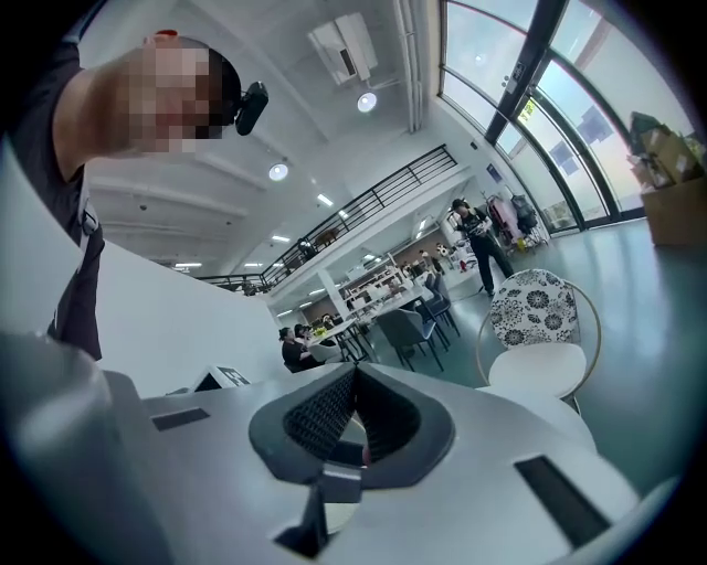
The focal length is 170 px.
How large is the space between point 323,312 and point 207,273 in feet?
19.235

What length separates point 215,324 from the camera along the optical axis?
7.314ft

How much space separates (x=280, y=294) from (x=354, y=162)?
482.4cm

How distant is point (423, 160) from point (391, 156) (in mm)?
940

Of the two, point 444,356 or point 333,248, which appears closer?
point 444,356

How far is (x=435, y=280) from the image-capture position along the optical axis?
194.4 cm

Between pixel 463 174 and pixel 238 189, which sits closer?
pixel 463 174

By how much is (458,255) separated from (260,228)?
301.75 inches

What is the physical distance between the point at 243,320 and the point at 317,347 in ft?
5.918

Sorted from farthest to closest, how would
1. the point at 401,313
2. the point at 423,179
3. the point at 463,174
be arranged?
the point at 423,179, the point at 463,174, the point at 401,313

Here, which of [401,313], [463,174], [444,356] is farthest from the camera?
[463,174]

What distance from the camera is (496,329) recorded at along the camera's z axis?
0.628m

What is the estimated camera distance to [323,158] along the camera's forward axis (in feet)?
14.565

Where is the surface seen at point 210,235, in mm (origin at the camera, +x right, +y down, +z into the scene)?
(-5482, -1801, 5072)

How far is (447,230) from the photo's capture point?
635.1 cm

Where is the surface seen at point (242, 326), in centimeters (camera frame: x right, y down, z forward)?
(-206.0, 80.0, 268.9)

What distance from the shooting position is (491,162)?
245.7cm

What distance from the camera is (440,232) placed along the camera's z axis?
6478 mm

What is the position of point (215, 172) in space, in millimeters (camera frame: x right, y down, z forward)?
(-3866, -3082, 3347)

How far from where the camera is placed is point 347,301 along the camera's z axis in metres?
4.905

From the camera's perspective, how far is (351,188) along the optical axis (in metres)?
4.697

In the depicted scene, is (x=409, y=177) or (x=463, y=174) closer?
(x=463, y=174)

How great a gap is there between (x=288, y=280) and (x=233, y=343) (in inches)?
117.98
